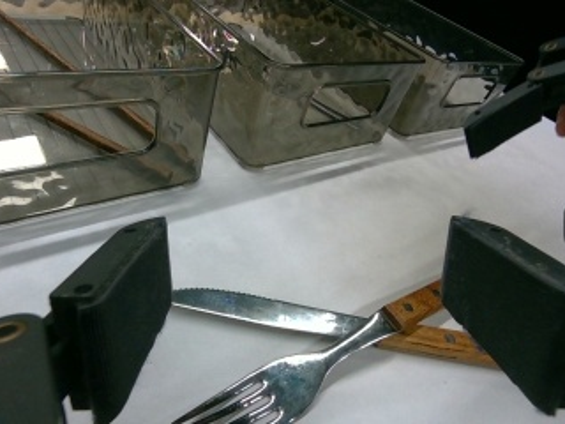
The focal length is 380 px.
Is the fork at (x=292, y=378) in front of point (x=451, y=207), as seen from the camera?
Yep.
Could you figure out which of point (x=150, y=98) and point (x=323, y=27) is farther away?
Point (x=323, y=27).
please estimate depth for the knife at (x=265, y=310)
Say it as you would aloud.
Seven inches.
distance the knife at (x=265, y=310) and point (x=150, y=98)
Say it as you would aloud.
Four inches.
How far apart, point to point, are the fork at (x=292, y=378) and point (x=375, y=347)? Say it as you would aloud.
Two inches.
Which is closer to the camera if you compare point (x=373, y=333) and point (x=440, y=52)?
Point (x=373, y=333).
